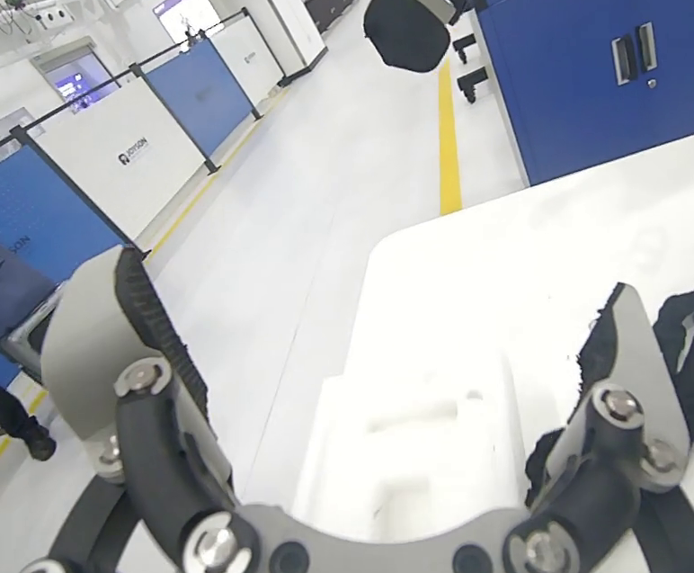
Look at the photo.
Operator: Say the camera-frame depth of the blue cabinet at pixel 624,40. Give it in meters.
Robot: The depth is 0.899 meters.
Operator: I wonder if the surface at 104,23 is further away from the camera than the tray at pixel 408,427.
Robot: yes
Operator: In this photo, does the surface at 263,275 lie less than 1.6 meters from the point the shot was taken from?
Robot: no
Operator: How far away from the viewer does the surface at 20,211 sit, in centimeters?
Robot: The surface at 20,211 sits about 277.0 centimeters away.
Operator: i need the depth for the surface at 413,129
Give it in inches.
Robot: Its depth is about 105.8 inches.
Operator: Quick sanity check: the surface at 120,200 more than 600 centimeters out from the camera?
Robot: no
